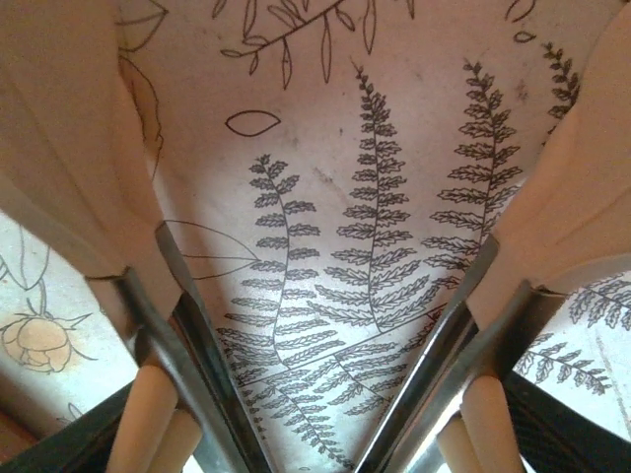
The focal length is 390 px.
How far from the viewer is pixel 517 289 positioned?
0.206 feet

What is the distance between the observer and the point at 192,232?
0.077m

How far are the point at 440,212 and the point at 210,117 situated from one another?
0.151 ft

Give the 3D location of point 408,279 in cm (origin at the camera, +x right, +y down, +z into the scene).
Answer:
(2.0, 0.8, 8.2)

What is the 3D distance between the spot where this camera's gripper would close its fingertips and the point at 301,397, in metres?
0.012

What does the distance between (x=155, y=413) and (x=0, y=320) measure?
0.052m

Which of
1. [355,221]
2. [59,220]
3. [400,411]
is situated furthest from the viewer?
[400,411]

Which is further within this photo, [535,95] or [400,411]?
[400,411]

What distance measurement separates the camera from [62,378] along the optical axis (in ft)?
0.318

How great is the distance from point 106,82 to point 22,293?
5.4cm

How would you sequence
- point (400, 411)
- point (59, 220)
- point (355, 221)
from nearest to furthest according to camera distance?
point (59, 220), point (355, 221), point (400, 411)

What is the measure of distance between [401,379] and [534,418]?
0.039 metres

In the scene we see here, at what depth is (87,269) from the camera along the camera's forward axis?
0.060m

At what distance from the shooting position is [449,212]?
7.5 centimetres

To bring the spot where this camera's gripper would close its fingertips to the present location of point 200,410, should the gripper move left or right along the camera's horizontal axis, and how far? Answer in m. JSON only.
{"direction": "left", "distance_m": 0.026}

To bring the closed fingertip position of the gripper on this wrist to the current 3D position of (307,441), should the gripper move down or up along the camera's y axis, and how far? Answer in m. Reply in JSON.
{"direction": "down", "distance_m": 0.026}

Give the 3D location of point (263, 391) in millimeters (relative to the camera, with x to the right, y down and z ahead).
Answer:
(-14, 39, 99)

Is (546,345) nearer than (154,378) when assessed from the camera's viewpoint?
No

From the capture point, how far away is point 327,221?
7.6cm

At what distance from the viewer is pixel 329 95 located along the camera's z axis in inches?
2.53

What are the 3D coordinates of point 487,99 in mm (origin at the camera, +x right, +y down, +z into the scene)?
(29, -24, 64)

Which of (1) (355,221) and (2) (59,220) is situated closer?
(2) (59,220)

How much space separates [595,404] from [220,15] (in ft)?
0.415

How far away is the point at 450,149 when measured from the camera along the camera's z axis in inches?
2.70

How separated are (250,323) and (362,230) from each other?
34 millimetres

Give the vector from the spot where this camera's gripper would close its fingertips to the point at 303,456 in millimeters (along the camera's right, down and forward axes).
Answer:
(-6, 32, 17)

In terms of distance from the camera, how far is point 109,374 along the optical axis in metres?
0.096
